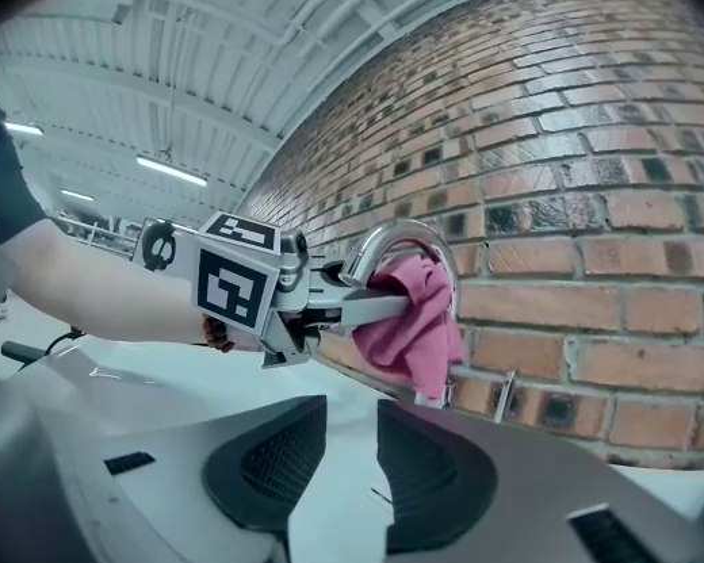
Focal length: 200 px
Determine the additional camera distance of the spot at pixel x=328, y=134 over the spot at pixel x=402, y=271. A rough figure will do. Reply in plain English.
It's 70 cm farther away.
I'm trying to figure out how much farther back the spot at pixel x=293, y=186 is than the spot at pixel x=345, y=417. Any idea? A rough figure will do. Reply in plain English.
73 cm more distance.
How far is the spot at pixel x=485, y=278 from where the picture was taken? A rough figure will do. Reply in plain English.
26 cm or so.
What's the camera depth reading for the spot at pixel x=217, y=202? A rough figure will do. Reply in plain English.
Looks like 369 cm.
Checking: how far is the spot at pixel x=484, y=198 from my camera right now? A rough figure will do. Reply in plain English.
Roughly 28 cm.
Give an estimate of the distance between the spot at pixel x=217, y=202 and the spot at pixel x=402, y=271. A rough figure will do. Reply in plain English.
Estimated: 479 cm.
